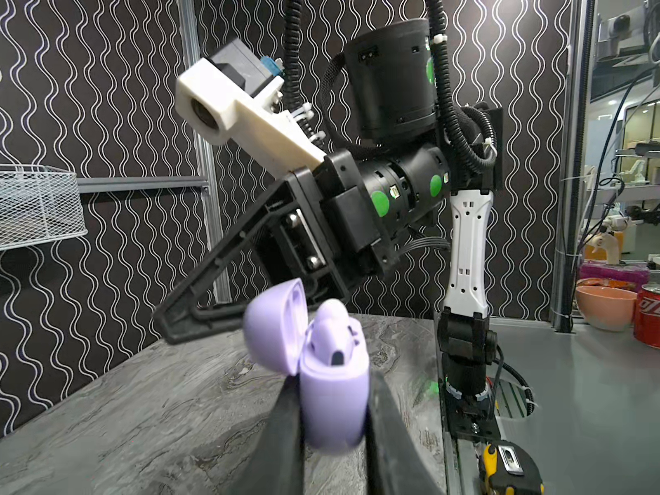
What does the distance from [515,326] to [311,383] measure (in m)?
0.792

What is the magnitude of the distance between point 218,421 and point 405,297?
0.540 metres

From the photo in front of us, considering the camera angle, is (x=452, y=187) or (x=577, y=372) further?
(x=577, y=372)

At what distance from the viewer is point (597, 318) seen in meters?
0.642

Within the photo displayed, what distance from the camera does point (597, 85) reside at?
549 millimetres

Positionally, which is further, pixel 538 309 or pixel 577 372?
pixel 538 309

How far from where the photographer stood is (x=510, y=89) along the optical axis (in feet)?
2.009

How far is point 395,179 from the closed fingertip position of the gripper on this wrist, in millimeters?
126

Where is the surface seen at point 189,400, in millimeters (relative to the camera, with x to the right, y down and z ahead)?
(-264, 268, 547)

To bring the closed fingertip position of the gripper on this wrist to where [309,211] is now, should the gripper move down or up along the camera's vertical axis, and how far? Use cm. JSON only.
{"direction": "up", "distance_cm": 6.2}

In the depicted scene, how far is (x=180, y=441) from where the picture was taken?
0.465 meters

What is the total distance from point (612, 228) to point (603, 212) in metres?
0.492

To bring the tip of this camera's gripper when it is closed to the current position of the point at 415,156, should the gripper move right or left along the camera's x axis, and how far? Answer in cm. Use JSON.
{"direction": "right", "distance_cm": 5.8}

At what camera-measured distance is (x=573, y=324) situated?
0.673 metres

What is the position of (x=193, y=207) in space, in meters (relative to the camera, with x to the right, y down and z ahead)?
(-0.447, -0.126, 0.919)

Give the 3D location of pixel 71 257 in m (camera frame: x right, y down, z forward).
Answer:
(-0.558, 0.019, 0.619)

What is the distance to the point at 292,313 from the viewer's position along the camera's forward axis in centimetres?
8.5

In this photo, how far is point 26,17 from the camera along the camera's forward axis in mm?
529

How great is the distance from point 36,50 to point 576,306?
1.301 m

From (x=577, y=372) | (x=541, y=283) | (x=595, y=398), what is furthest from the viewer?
(x=541, y=283)

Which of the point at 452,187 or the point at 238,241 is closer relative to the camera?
the point at 238,241

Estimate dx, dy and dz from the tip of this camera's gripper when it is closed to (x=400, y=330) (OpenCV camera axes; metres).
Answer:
(0.179, 0.151, 0.621)

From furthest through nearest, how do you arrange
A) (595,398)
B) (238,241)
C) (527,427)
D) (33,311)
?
(33,311), (595,398), (527,427), (238,241)

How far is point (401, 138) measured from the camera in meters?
0.179

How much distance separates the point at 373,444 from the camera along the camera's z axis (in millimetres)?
66

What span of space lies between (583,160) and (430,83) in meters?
0.639

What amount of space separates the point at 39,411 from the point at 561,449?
0.912 m
